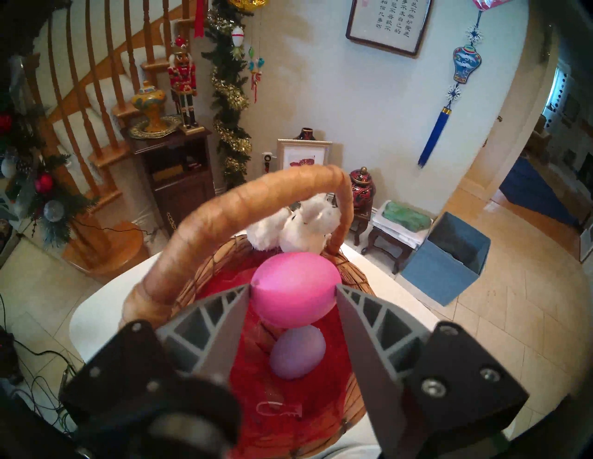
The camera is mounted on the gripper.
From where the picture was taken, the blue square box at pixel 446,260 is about 108 cm away.
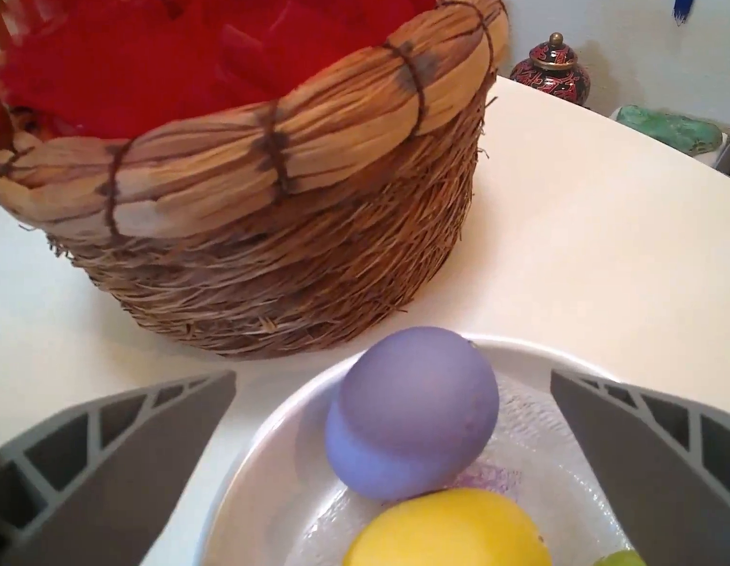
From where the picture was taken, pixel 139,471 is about 8 cm away.
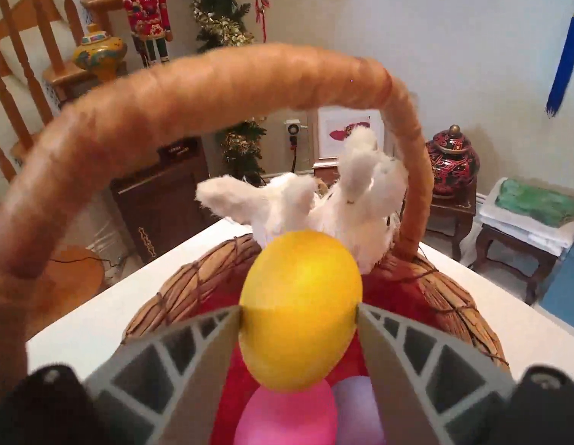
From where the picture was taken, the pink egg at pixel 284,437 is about 14 cm away.
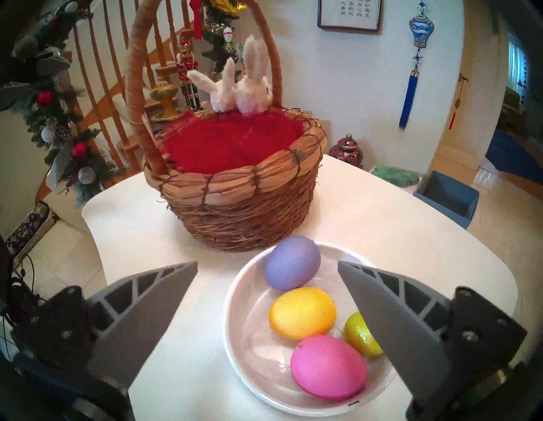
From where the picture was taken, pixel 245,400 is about 14 cm away.
